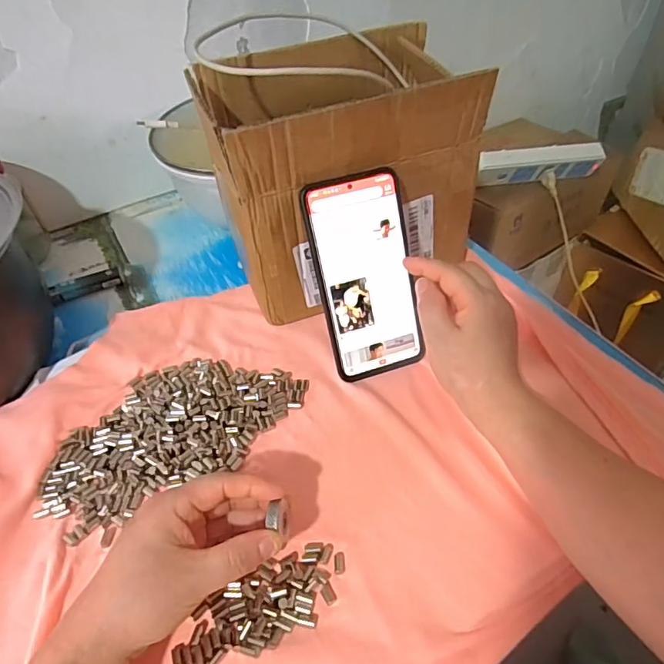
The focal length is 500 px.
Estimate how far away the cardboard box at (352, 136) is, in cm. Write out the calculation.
Edge pixels: (212, 163), (498, 77)
Actual span across the line of sight ≈ 26.6 cm
Span in the image = sqrt((498 - 212)^2 + (163 - 77)^2) = 299 px
Depth = focal length * actual span / span in the image = 500 * 26.6 / 299 = 44.5 cm
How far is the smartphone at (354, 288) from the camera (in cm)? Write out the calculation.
Edge pixels: (343, 177), (387, 372)
Actual span across the line of sight ≈ 16.0 cm
Span in the image = sqrt((387 - 343)^2 + (372 - 177)^2) = 200 px
Depth = focal length * actual span / span in the image = 500 * 16.0 / 200 = 40.0 cm
